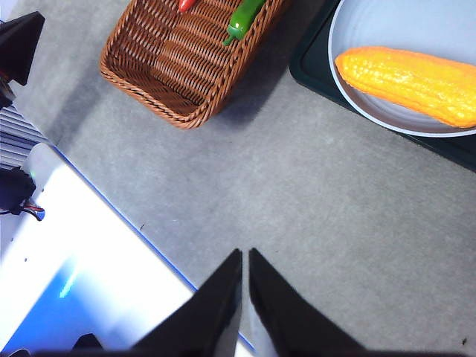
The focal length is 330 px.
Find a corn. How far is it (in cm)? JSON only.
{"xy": [433, 85], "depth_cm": 26.4}
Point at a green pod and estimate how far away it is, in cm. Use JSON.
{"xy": [243, 16], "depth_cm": 35.8}
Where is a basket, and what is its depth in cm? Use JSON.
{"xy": [166, 56], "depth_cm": 44.9}
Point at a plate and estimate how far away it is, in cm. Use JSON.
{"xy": [436, 27], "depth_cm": 31.5}
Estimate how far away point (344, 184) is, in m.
0.33
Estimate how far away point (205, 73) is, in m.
0.41
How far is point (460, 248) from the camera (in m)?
0.28
